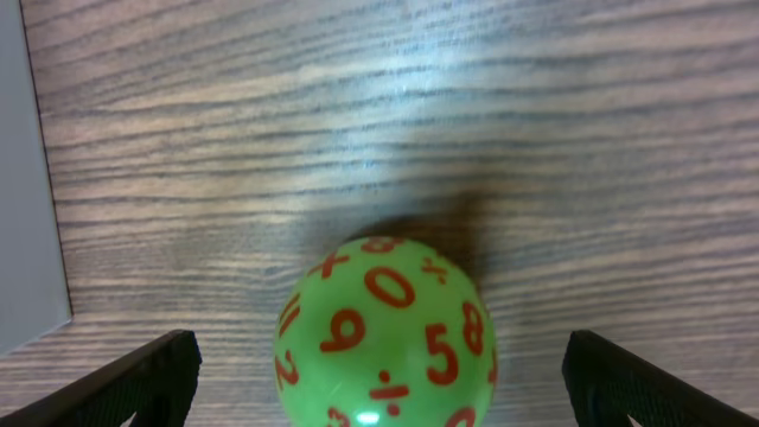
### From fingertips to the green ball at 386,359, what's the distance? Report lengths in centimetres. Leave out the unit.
1.0

